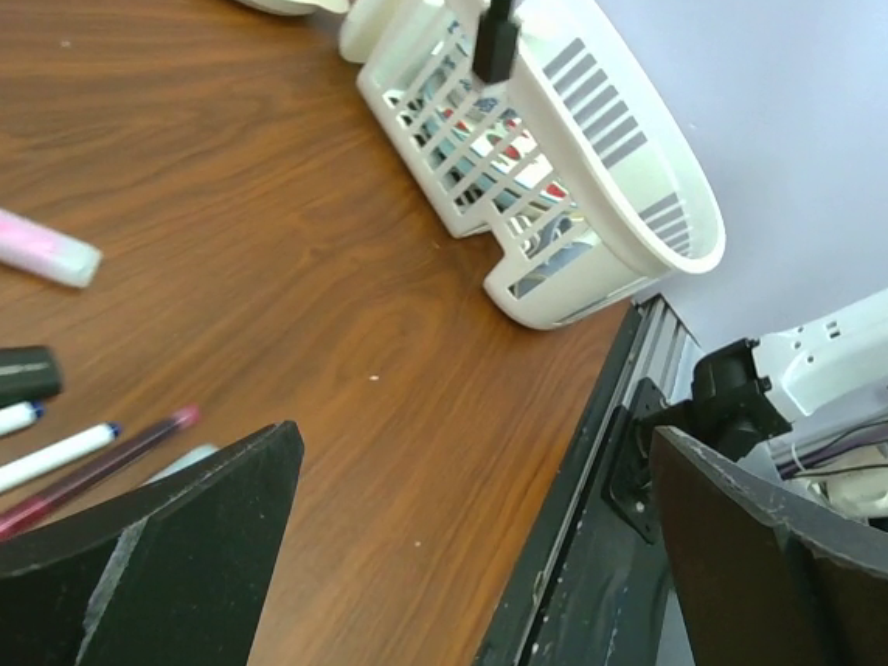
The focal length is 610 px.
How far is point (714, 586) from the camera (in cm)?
10.5
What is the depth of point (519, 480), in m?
0.46
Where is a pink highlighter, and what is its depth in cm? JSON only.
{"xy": [36, 249], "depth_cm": 27.8}
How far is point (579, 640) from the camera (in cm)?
42.5
